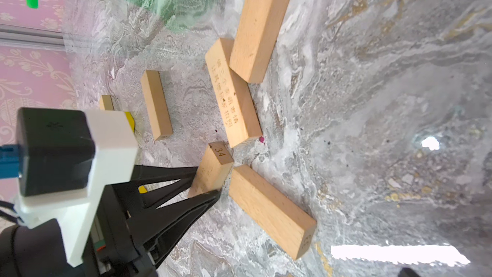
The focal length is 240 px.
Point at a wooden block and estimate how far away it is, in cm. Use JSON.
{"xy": [282, 219], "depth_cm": 16.2}
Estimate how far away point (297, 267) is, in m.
0.178
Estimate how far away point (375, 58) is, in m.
0.122
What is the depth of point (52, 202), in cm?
12.1
